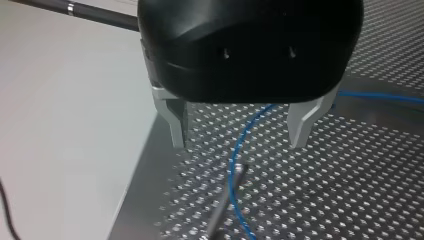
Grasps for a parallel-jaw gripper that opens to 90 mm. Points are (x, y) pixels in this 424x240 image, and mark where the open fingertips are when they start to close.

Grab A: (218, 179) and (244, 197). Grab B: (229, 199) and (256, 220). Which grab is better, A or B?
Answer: A

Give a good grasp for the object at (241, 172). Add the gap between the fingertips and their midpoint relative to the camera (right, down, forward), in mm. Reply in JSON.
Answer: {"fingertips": [[215, 177], [248, 199]], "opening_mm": 34, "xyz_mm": [14, 50, 261]}

